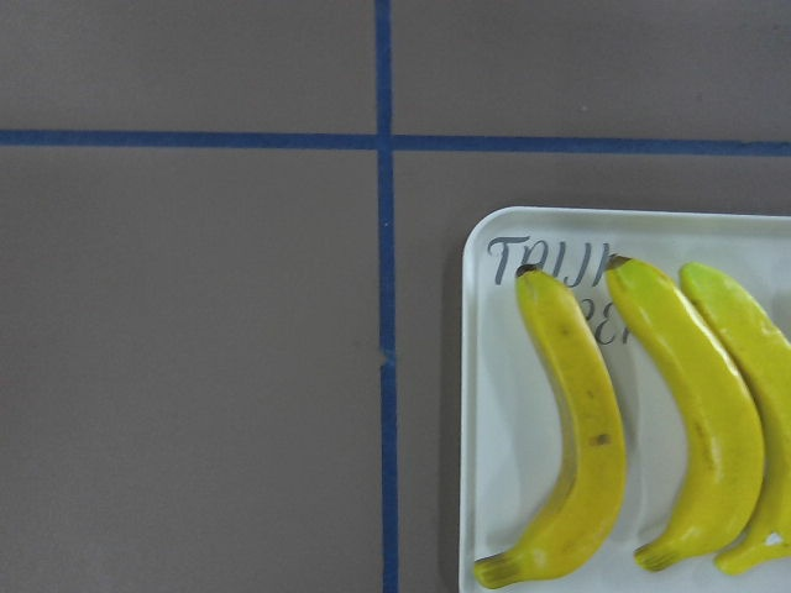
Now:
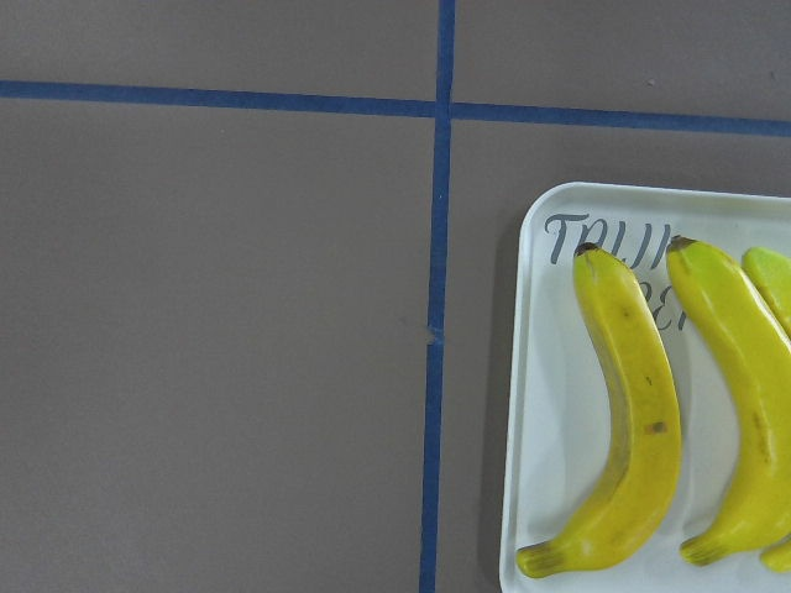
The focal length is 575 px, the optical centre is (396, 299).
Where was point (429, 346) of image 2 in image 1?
[382, 367]
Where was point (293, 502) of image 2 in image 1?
[256, 526]
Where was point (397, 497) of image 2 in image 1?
[357, 517]
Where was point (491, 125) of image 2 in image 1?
[432, 155]
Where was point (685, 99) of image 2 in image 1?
[617, 122]
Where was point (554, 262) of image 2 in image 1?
[498, 282]
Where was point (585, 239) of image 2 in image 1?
[527, 259]
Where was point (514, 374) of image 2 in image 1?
[465, 393]
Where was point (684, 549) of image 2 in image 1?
[637, 555]
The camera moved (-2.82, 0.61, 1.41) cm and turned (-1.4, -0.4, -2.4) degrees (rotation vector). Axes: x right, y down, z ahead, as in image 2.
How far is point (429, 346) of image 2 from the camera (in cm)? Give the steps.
In image 1: (382, 367)
Lens distortion: small
Without the rotation = (382, 367) rotated by (1.4, 0.4, 2.4) degrees = (384, 352)
Shift in x = 384 − 429 = -45 px
Pixels from centre = 384 − 396 = -12 px
Depth = (focal length × move right − pixels from centre × move ahead) ÷ shift = (575 × (-2.82) − (-12) × 1.41) ÷ (-45) = (-1621.5 − (-16.92)) ÷ (-45) = -1604.58 ÷ (-45) = 35.7 cm
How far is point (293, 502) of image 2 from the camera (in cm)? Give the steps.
In image 1: (256, 526)
Lens distortion: small
Without the rotation = (256, 526) rotated by (1.4, 0.4, 2.4) degrees = (253, 504)
Shift in x = 253 − 293 = -40 px
Pixels from centre = 253 − 396 = -143 px
Depth = (focal length × move right − pixels from centre × move ahead) ÷ shift = (575 × (-2.82) − (-143) × 1.41) ÷ (-40) = (-1621.5 − (-201.63)) ÷ (-40) = -1419.87 ÷ (-40) = 35.5 cm
